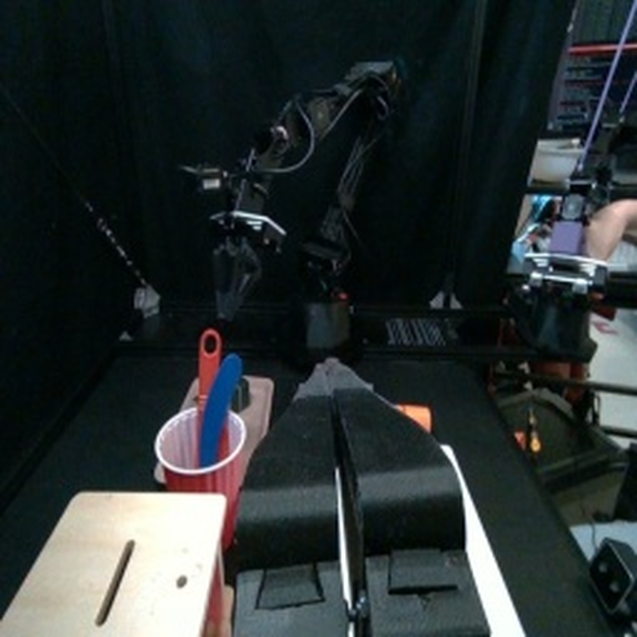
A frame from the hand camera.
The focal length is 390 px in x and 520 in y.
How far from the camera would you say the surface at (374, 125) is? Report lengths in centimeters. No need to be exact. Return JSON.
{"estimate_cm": 81}

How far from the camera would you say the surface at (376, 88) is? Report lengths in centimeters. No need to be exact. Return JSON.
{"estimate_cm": 78}

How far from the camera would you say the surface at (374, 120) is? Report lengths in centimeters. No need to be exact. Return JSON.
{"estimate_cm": 81}

